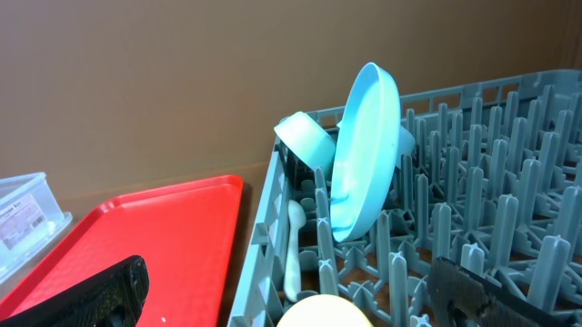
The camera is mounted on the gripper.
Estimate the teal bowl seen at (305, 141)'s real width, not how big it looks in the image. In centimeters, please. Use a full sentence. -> The real-world width of the teal bowl seen at (305, 141) is close to 5.2 centimeters.
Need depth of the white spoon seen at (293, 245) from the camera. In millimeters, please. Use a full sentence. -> The depth of the white spoon seen at (293, 245) is 330 millimeters.
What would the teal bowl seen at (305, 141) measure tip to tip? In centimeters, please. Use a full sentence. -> Judging from the image, the teal bowl seen at (305, 141) is about 9.5 centimeters long.
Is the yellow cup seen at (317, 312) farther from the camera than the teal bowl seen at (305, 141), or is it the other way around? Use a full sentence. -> Of the yellow cup seen at (317, 312) and the teal bowl seen at (305, 141), the more remote from the camera is the teal bowl.
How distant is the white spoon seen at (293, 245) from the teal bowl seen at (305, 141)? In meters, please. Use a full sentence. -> The white spoon seen at (293, 245) lies at a distance from the teal bowl seen at (305, 141) of about 0.140 meters.
